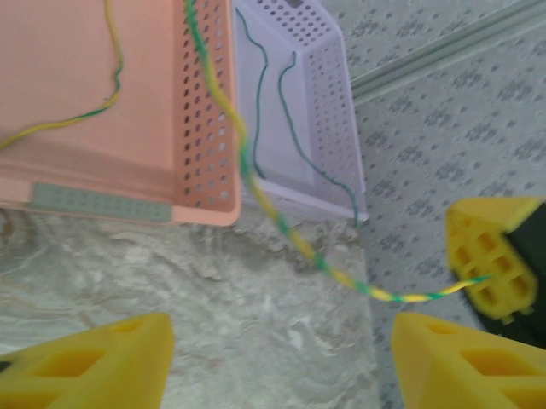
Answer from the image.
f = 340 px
### how far sideways is the salmon-pink basket at (152, 159) from the tool tip
In millimeters, please.
left: 120

### how far forward must the claw go to be level with the salmon-pink basket at (152, 159)
In millimeters, please. Number only.
228

